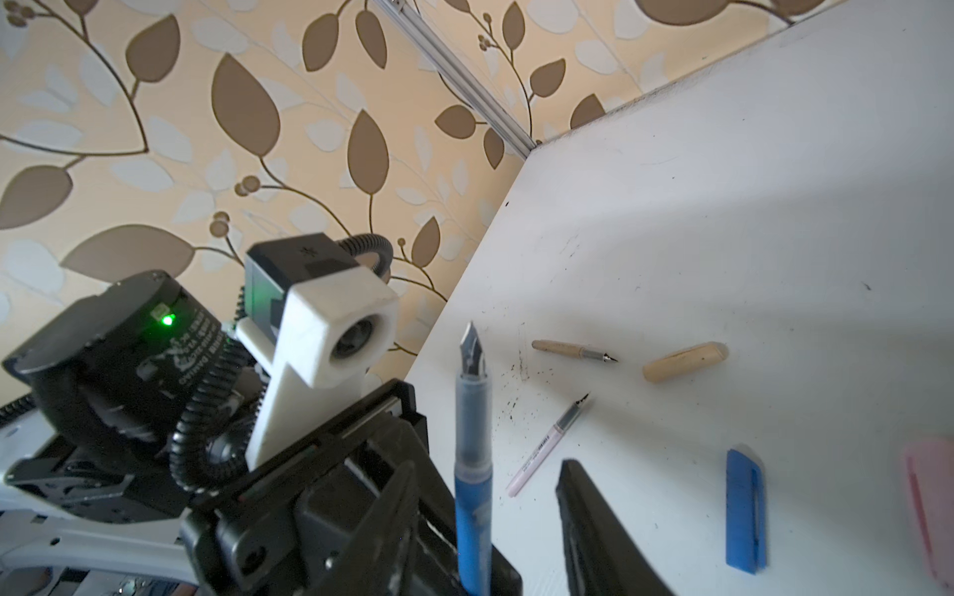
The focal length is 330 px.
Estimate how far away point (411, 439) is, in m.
0.150
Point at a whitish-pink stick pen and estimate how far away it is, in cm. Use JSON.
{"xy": [571, 414], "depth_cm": 31.6}
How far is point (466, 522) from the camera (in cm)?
9.4
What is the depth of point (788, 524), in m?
0.180
